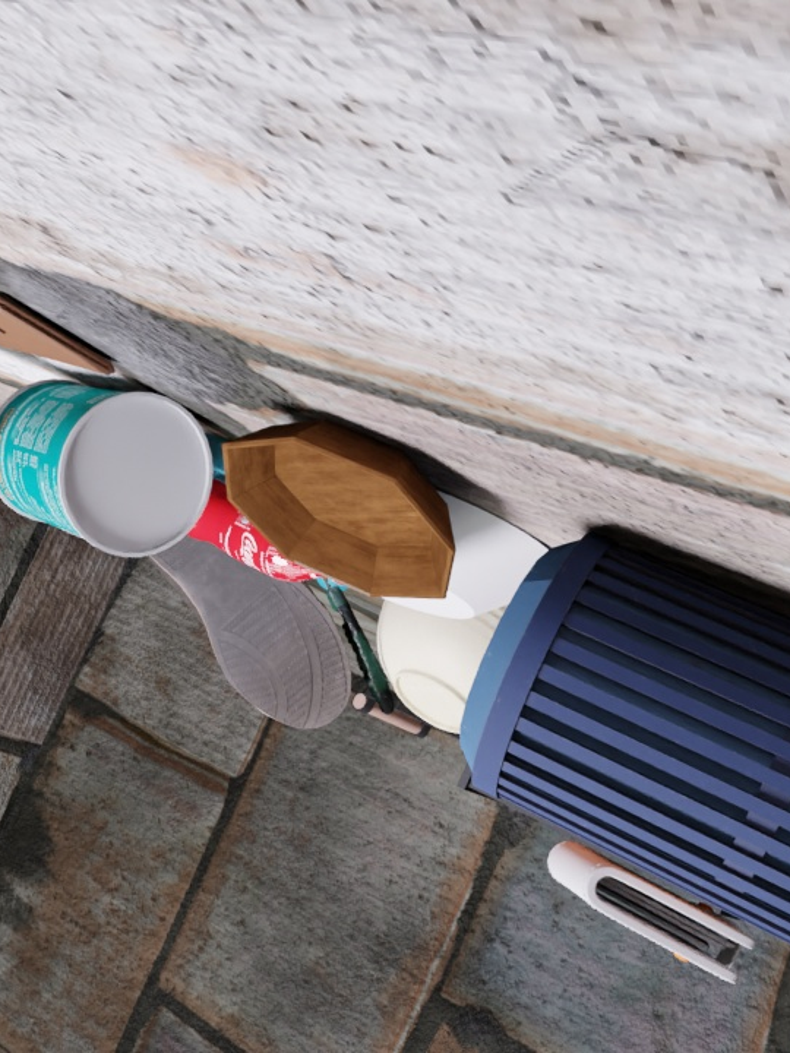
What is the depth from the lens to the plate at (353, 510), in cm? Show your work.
Opposite edges: (222, 449), (454, 550)
True span across the view ≈ 12.6 cm
Span in pixels = √((454 − 222)² + (550 − 449)²) = 253 px
Focal length ≈ 1340 px
Distance = focal length × true span ÷ span in pixels = 1340 × 12.6 ÷ 253 = 66.7 cm
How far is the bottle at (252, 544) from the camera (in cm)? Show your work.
Opposite edges: (200, 517), (323, 577)
True span across the view ≈ 8.8 cm
Span in pixels = √((323 − 200)² + (577 − 517)²) = 137 px
Distance = focal length × true span ÷ span in pixels = 1340 × 8.8 ÷ 137 = 86.1 cm
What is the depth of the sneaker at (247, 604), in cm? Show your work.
Opposite edges: (183, 537), (336, 719)
True span across the view ≈ 18.4 cm
Span in pixels = √((336 − 183)² + (719 − 537)²) = 238 px
Distance = focal length × true span ÷ span in pixels = 1340 × 18.4 ÷ 238 = 103.6 cm
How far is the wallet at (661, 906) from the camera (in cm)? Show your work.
Opposite edges: (547, 857), (736, 957)
True span across the view ≈ 13.8 cm
Span in pixels = √((736 − 547)² + (957 − 857)²) = 214 px
Distance = focal length × true span ÷ span in pixels = 1340 × 13.8 ÷ 214 = 86.4 cm
